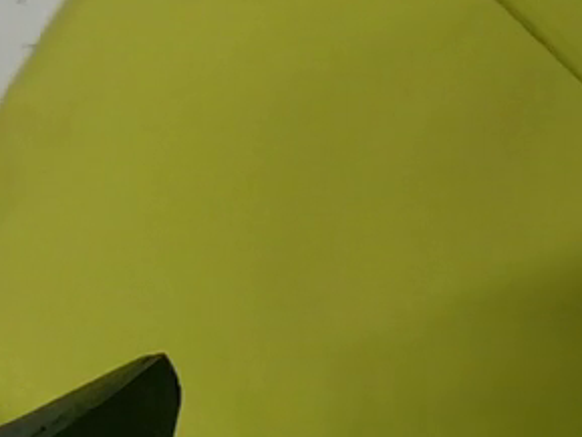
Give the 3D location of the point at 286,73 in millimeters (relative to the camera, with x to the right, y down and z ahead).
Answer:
(0, -41, 230)

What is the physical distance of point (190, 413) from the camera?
262 millimetres

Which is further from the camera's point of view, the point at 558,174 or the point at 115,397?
the point at 558,174

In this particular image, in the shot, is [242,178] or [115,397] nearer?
[115,397]

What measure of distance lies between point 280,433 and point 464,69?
121 mm

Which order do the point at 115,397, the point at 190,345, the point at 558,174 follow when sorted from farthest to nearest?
the point at 190,345 → the point at 558,174 → the point at 115,397

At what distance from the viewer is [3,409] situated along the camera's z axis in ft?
1.02

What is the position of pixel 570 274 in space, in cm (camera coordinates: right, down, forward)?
(6.8, 1.3, 18.5)

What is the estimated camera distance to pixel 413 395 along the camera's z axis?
21.4cm

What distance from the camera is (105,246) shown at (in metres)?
0.28

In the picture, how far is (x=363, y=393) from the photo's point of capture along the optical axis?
224mm

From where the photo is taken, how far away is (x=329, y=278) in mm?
229

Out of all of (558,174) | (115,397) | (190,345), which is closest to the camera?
(115,397)

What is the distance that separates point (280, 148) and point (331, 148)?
1.7 cm

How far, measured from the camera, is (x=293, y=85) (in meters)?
0.23

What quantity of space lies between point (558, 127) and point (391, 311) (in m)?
0.07

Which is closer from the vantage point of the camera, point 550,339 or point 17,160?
point 550,339

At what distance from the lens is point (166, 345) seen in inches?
10.46

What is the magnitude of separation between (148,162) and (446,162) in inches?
4.04

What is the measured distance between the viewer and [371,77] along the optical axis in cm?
21.5

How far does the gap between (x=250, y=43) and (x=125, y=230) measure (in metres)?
0.08

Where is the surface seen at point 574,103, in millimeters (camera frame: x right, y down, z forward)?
(67, -28, 183)

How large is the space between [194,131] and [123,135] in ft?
0.09
